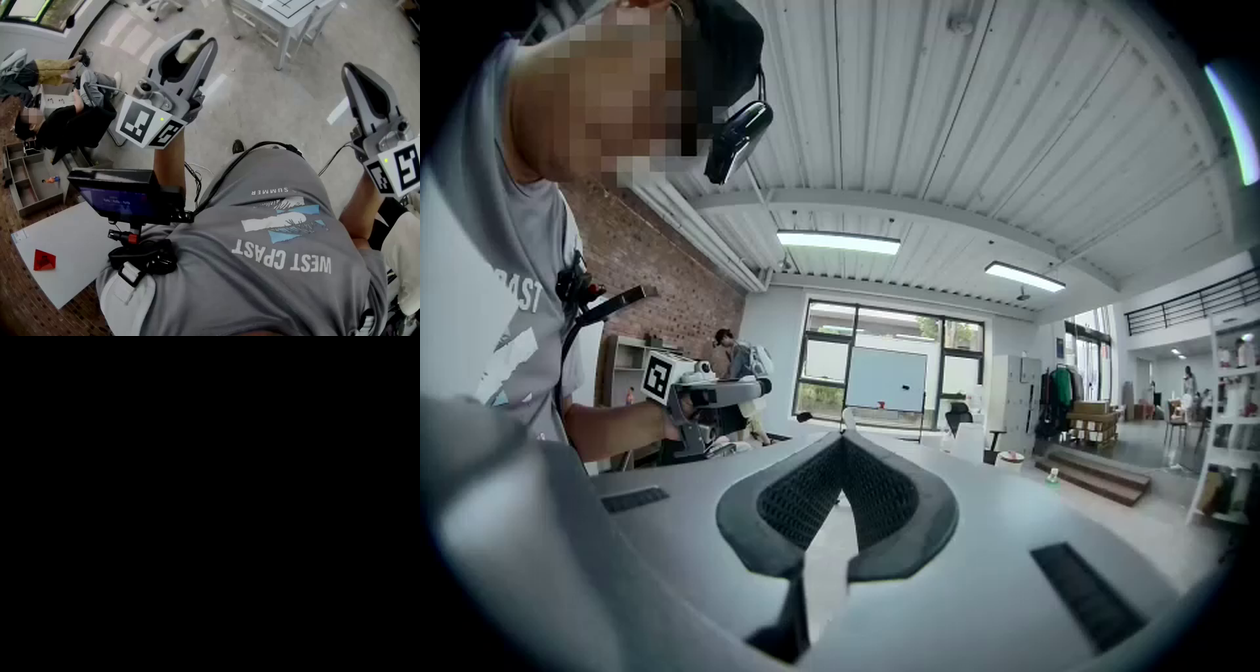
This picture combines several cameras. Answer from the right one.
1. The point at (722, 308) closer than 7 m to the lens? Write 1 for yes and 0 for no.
1
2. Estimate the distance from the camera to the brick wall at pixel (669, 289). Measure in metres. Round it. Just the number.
1.8
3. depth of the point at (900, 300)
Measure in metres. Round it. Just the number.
3.5
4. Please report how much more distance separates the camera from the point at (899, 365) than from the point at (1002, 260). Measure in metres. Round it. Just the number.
0.9
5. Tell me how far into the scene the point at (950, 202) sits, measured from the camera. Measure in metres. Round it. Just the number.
1.5
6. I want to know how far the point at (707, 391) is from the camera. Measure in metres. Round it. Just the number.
0.2
